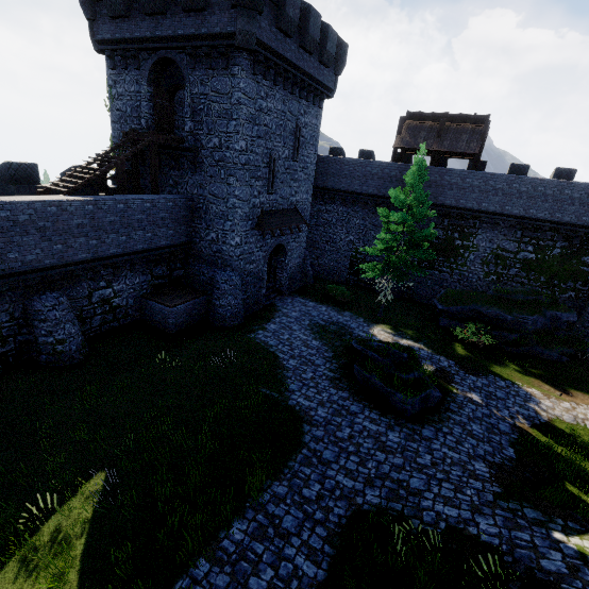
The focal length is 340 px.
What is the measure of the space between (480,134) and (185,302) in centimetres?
2387

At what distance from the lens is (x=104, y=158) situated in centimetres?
1642

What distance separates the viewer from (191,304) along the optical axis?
1924cm

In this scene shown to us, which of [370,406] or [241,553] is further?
[370,406]

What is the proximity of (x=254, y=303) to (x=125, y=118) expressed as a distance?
13408mm

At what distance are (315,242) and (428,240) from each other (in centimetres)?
1010

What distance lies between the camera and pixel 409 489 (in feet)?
31.9

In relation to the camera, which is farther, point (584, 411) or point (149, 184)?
point (149, 184)

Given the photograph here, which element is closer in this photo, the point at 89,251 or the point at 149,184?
the point at 89,251

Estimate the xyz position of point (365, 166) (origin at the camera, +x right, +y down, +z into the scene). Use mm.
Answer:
(5769, -10358, 28260)

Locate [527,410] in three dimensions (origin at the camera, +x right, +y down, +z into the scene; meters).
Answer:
(10.55, 5.29, 15.16)

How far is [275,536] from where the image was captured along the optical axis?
8.45 m

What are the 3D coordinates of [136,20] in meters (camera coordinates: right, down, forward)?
(-8.08, -13.96, 18.11)

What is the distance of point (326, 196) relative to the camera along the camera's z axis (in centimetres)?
3088

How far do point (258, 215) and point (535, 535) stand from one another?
60.7 ft

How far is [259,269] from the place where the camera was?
890 inches

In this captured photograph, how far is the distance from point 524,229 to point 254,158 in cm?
1971

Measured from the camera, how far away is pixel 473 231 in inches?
1033

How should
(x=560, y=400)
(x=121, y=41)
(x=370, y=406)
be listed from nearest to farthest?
(x=370, y=406) → (x=560, y=400) → (x=121, y=41)

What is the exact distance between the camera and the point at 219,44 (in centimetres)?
1642

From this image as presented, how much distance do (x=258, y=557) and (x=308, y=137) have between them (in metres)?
23.5

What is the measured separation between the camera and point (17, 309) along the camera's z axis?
535 inches

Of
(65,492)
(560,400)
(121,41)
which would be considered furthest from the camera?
(121,41)
